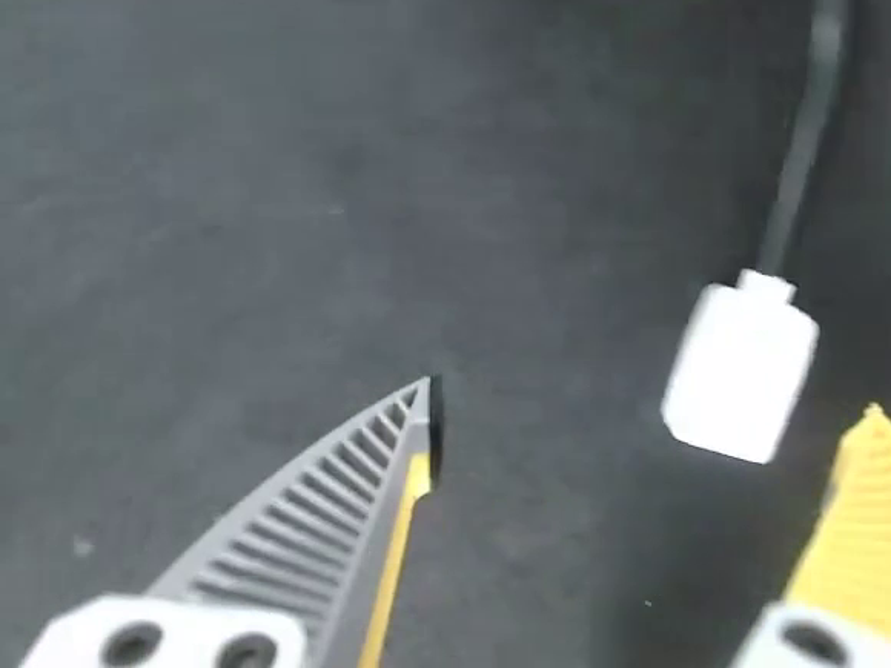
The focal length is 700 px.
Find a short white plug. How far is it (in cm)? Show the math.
Position in the image: (748, 344)
Opposite edges: (713, 450), (771, 276)
Span in pixels = √((771 - 713)² + (450 - 276)²) = 183 px
Actual span ≈ 5.5 cm
Distance = focal length · actual span / span in pixels = 700 · 5.5 / 183 = 21.0 cm
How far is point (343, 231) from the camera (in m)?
0.226
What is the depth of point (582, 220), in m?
0.221
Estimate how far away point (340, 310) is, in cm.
23.5
